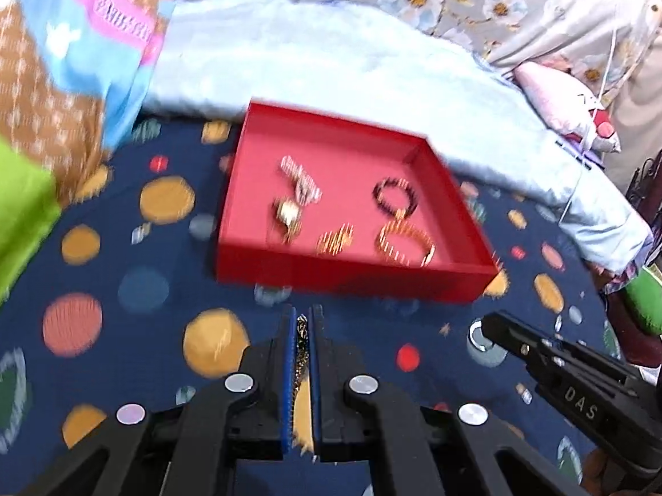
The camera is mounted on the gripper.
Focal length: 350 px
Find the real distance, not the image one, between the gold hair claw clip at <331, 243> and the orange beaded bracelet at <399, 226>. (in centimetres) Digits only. 8.5
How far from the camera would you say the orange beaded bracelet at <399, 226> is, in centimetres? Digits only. 36.0
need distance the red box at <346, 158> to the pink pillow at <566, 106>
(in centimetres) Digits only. 93.2
